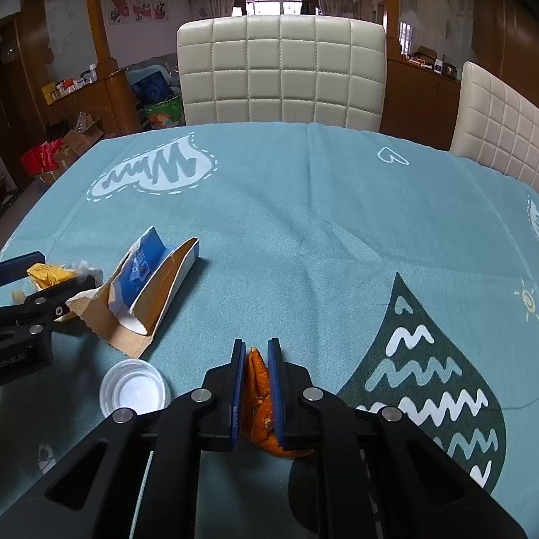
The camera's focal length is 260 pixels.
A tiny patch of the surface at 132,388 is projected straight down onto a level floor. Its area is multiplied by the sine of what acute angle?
82°
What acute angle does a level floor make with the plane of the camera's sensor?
38°
